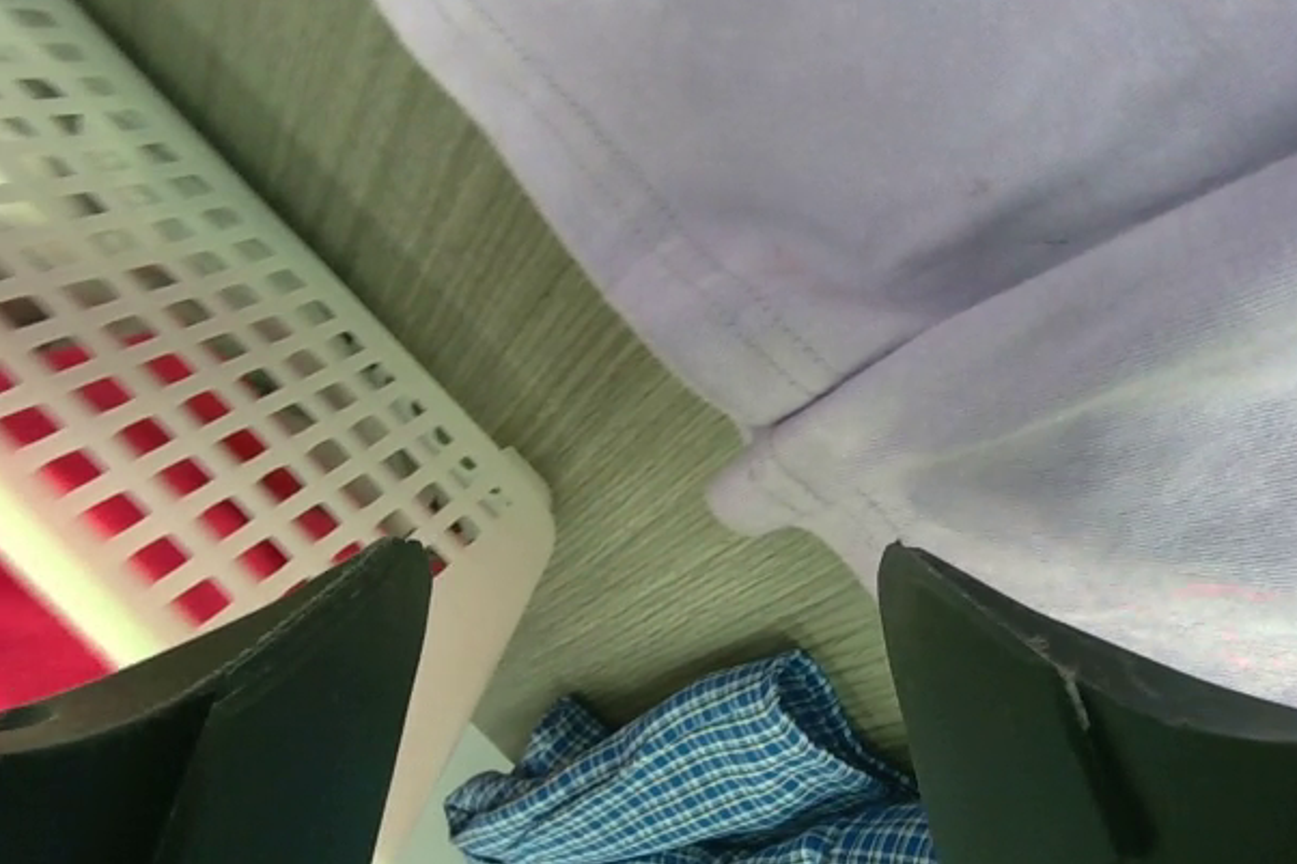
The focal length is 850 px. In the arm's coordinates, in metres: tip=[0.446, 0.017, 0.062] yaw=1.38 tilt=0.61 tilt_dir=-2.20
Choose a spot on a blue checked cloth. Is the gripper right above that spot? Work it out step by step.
Blue checked cloth: at (729, 828)
Spot straight below the gripper: (770, 431)
Error right in the picture ≈ 0.007 m (as if seen from straight overhead; perspective puts the point's pixel left of the landing spot)
Error up in the picture ≈ -0.122 m
Picture right, in the arm's axes = (cos(yaw), sin(yaw)) = (cos(1.38), sin(1.38)) = (0.190, 0.982)
Picture up, in the arm's axes = (-sin(yaw), cos(yaw)) = (-0.982, 0.190)
Move = error right × picture right + error up × picture up = 0.007 × (0.190, 0.982) + (-0.122) × (-0.982, 0.190) = (0.121, -0.016) m
Target = tip + move = (0.446, 0.017) + (0.121, -0.016) = (0.567, 0.001) m
Length of the move = √(0.121² + (-0.016)²) = 0.122 m
Lined up (within 0.02 m)? 0.122 ≥ 0.02, so no
